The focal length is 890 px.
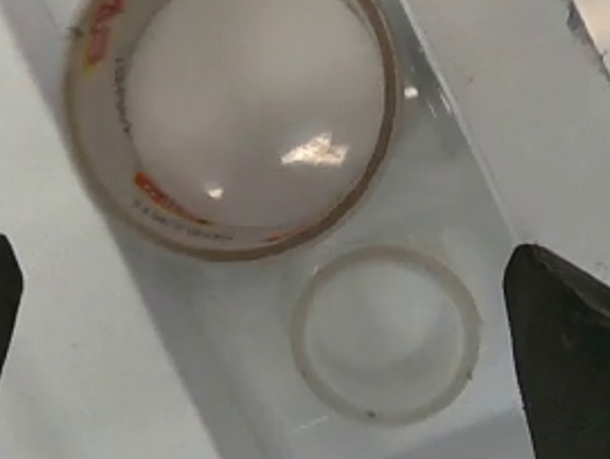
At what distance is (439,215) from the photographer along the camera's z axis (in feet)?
0.835

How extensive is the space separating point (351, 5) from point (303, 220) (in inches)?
2.46

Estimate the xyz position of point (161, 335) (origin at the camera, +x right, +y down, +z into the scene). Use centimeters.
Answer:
(-4.2, 3.1, 26.3)

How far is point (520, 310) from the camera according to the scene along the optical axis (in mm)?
144

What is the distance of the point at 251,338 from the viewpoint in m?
0.261

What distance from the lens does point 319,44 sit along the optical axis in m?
0.252

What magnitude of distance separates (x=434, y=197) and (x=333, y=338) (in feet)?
0.164

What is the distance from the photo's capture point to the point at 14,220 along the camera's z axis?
0.863 feet

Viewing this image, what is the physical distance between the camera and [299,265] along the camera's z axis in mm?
258

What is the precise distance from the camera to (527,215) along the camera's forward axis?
0.254m

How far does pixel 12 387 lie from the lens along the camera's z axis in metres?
0.268

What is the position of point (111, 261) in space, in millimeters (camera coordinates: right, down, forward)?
(-57, 9, 263)

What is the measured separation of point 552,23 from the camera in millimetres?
249

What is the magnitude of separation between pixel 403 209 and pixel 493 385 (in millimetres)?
57

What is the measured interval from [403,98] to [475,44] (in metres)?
0.028

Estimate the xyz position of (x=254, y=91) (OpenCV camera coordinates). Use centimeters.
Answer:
(-1.5, -4.0, 25.4)

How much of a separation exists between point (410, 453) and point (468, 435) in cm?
1.8

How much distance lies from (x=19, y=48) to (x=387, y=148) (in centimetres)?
11.0
